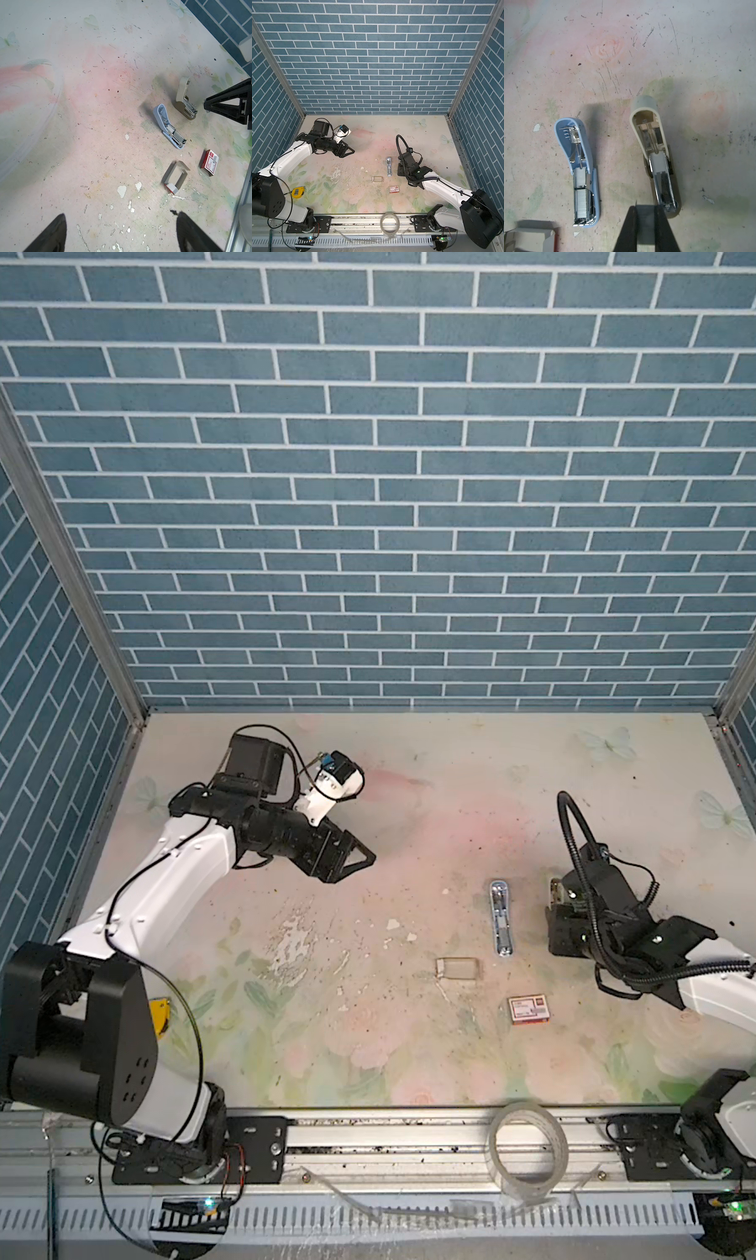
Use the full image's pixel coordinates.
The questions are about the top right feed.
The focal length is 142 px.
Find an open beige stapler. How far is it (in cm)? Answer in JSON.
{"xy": [657, 156], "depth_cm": 13.6}
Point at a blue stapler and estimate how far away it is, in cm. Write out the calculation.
Pixel: (582, 174)
Edge pixels: (568, 117), (590, 226)
Apparent size = sqrt((590 - 568)**2 + (226 - 117)**2) = 111 px
Physical size ~ 11.1 cm
Distance = focal length * physical size / apparent size = 142 * 11.1 / 111 = 14.2 cm
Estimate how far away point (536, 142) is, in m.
0.191
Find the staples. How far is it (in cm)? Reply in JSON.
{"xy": [646, 227], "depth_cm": 8.2}
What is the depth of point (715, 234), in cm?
13.6
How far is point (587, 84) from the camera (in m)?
0.190
